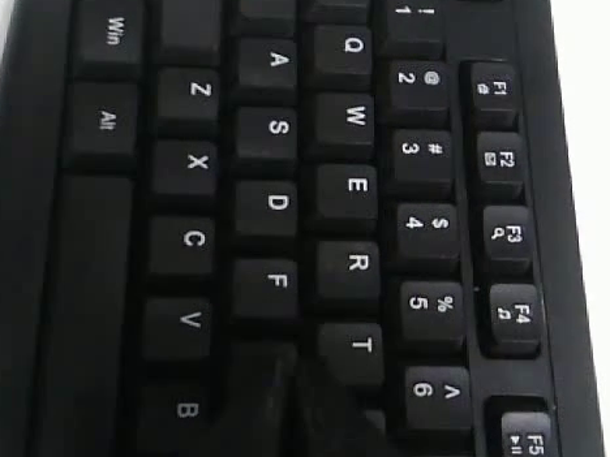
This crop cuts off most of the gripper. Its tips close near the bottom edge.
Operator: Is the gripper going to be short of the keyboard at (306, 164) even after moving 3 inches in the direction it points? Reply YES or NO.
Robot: NO.
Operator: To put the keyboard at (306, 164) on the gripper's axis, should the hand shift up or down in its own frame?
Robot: Up.
